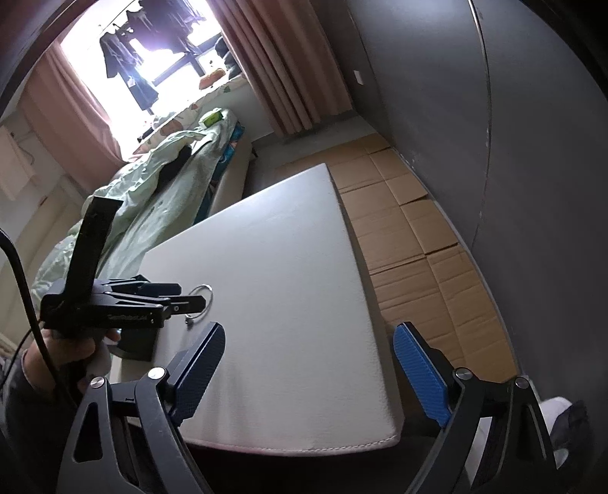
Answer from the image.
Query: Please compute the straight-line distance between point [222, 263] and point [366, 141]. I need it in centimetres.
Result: 121.9 centimetres
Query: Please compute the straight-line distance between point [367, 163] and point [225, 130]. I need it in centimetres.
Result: 80.4 centimetres
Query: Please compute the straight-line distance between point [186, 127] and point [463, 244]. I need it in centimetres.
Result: 193.1 centimetres
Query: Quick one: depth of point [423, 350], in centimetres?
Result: 8.2 centimetres
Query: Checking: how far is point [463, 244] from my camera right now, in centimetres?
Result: 62.4 centimetres
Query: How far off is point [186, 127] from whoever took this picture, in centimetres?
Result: 144.0 centimetres
